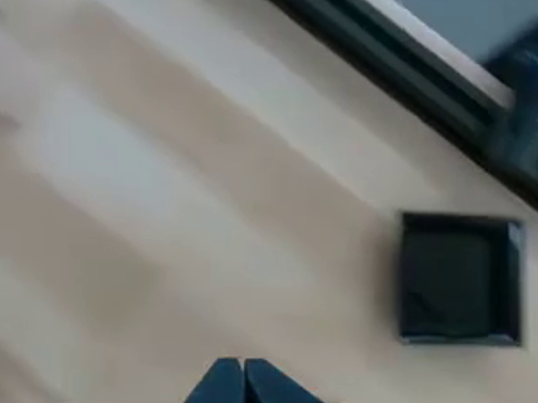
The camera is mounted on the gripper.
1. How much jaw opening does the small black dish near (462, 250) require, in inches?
2.2 in
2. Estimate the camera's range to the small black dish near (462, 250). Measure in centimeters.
28.3 cm
